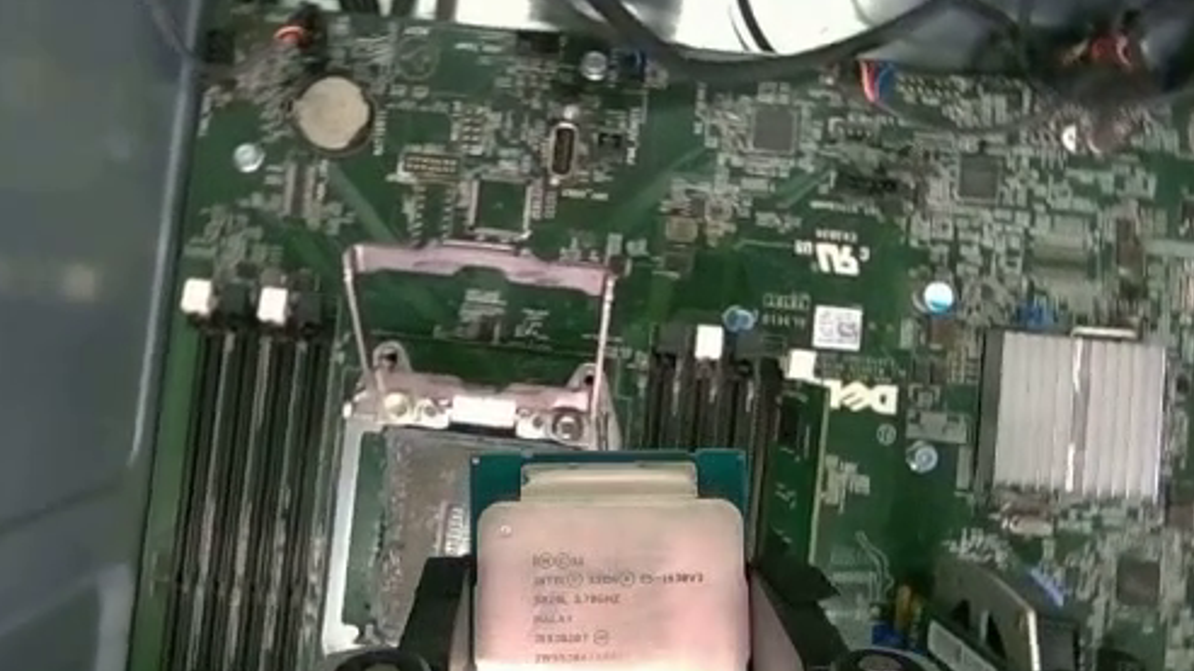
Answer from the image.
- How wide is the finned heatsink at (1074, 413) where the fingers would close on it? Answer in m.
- Just about 0.047 metres.
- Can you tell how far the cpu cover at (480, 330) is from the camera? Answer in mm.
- I'd estimate 267 millimetres.
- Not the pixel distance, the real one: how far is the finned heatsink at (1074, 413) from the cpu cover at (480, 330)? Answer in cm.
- Looks like 16.0 centimetres.
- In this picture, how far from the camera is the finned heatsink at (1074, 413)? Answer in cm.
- Its depth is about 25.3 centimetres.
